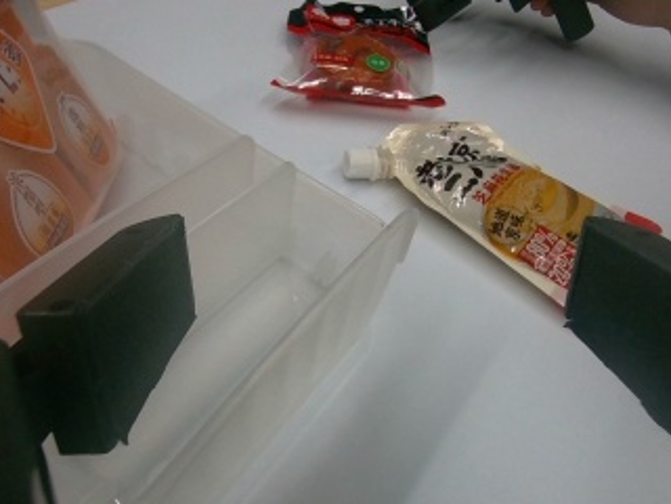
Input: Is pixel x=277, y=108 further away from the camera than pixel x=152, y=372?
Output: Yes.
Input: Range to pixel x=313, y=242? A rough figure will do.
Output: ~214mm.
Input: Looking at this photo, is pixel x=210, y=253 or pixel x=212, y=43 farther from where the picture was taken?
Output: Pixel x=212, y=43.
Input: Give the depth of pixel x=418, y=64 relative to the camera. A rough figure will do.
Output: ~349mm.
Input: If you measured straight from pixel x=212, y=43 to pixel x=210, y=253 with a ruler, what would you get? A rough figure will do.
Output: ~246mm.
